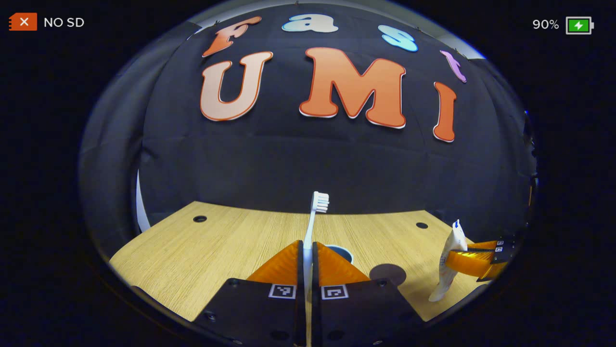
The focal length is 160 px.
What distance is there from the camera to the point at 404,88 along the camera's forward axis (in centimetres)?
39.5

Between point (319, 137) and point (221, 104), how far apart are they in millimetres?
388

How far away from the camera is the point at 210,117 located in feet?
1.485

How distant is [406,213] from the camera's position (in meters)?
0.615

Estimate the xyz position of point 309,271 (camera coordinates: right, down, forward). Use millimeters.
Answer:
(2, 82, 99)

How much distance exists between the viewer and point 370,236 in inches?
17.81

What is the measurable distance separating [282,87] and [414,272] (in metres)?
0.744

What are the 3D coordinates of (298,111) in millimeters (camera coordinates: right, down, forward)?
(-28, -238, 450)

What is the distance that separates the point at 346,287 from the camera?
0.198 feet

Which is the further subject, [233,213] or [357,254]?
[233,213]

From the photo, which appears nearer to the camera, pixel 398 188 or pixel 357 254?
pixel 357 254

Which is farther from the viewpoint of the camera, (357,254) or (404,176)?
(404,176)

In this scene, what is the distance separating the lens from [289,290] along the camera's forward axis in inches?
2.31

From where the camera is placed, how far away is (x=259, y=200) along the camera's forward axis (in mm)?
572

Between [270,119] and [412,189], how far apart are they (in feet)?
2.115

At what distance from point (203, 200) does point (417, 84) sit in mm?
1076

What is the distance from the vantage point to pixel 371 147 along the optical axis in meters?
0.491

